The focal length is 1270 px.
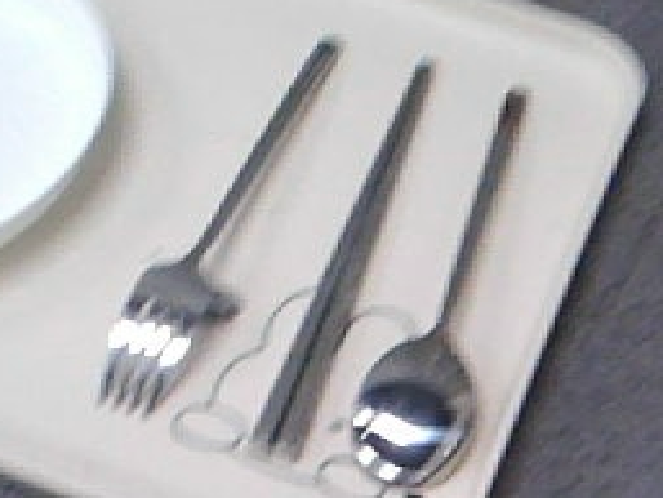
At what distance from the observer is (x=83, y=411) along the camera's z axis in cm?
38.4

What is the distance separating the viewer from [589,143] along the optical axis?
0.48 m

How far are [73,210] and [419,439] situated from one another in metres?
0.15

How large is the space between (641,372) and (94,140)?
19.8 centimetres

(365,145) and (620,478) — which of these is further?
(365,145)

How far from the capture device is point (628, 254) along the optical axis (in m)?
0.45

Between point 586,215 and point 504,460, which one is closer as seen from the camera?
point 504,460

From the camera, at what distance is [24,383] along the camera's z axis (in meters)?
0.39

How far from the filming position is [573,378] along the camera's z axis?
15.98 inches

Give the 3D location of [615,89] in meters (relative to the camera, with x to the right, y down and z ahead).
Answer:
(0.111, -0.063, 0.496)

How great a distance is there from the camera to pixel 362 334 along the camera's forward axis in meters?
0.41

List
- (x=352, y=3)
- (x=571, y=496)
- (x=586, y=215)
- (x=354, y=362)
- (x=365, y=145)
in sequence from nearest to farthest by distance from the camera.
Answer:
(x=571, y=496) < (x=354, y=362) < (x=586, y=215) < (x=365, y=145) < (x=352, y=3)

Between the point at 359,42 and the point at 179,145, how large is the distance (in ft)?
0.30

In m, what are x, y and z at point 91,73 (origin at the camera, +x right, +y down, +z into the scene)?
(-0.086, -0.063, 0.463)

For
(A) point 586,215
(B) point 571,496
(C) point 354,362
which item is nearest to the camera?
(B) point 571,496

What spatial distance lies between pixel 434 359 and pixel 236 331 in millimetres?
66

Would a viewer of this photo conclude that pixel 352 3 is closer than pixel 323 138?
No

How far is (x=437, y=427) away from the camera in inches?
14.91

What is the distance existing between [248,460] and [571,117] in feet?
0.65

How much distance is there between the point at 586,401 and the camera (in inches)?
15.74

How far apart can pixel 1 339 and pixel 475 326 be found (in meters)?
0.15

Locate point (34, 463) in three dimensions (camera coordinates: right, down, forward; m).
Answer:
(-0.086, 0.062, 0.370)

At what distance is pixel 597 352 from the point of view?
413mm
